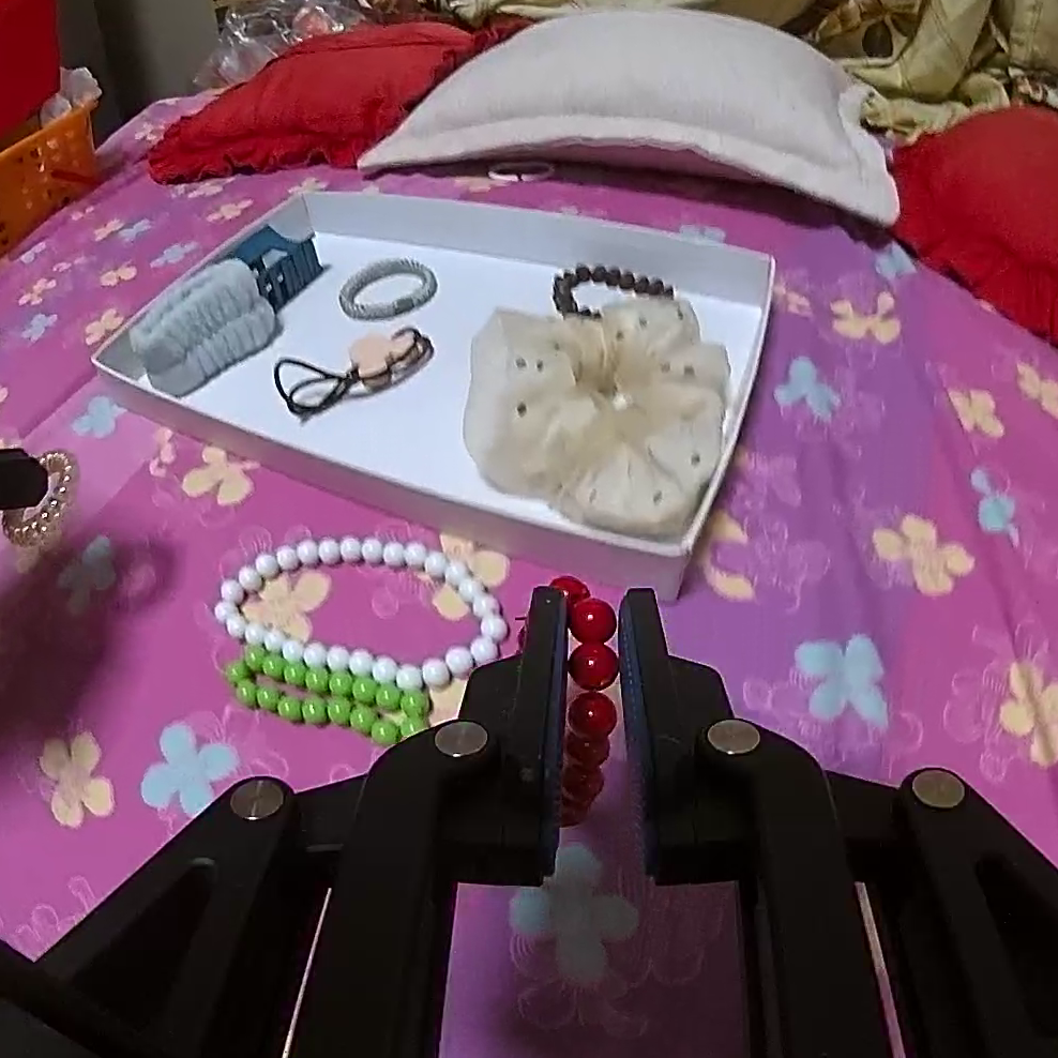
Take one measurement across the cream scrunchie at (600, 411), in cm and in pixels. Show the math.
Real size ≈ 10.4 cm
Opposite edges: (468, 398), (728, 425)
Apparent size = sqrt((728 - 468)^2 + (425 - 398)^2) = 261 px
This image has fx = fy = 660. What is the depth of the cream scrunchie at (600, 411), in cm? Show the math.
Distance = focal length * real size / apparent size = 660 * 10.4 / 261 = 26.3 cm
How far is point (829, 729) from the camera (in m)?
0.19
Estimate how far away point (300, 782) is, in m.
0.18
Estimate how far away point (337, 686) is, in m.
0.20
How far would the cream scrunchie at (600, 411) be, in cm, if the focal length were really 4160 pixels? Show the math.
Distance = focal length * real size / apparent size = 4160 * 10.4 / 261 = 165.8 cm
